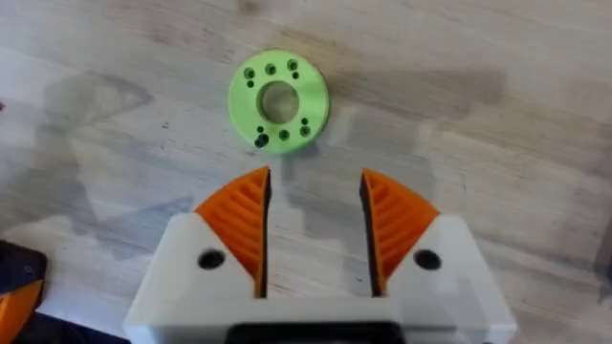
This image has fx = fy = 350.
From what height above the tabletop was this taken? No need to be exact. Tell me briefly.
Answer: It's 327 mm up.
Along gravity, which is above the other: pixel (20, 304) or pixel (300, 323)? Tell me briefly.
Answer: Pixel (300, 323) is higher.
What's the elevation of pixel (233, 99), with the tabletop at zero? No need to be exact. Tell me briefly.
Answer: It's 18 mm up.
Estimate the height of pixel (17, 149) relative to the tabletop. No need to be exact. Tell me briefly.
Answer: Its height is 0 mm.
